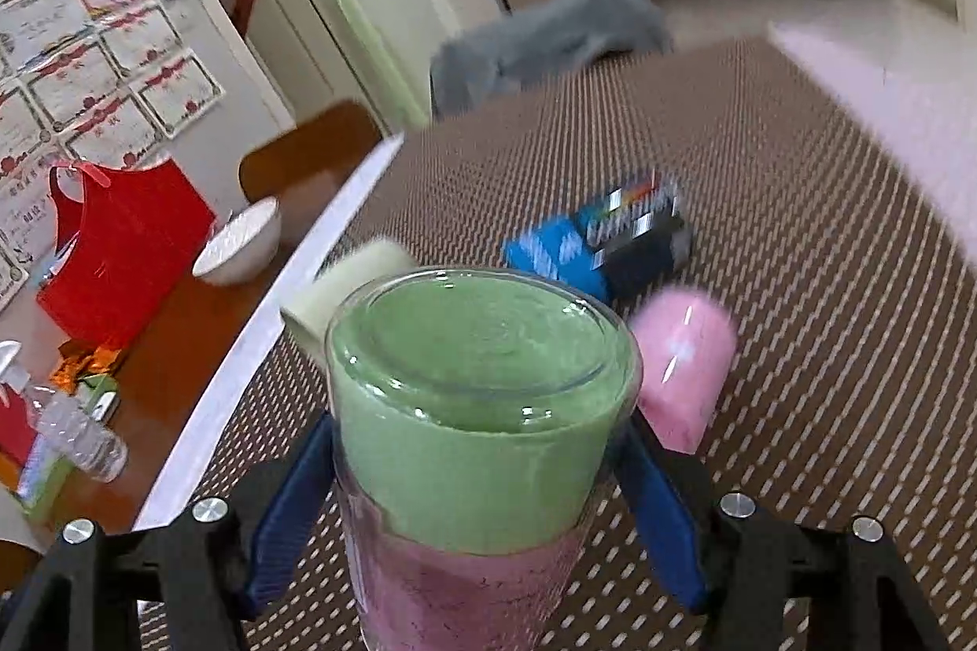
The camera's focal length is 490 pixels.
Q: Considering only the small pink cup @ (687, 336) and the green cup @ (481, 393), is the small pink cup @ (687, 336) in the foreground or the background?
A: the background
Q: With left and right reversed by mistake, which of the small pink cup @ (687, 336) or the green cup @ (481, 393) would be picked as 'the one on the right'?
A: the green cup
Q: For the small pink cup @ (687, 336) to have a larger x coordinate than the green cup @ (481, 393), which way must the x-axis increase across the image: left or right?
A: right
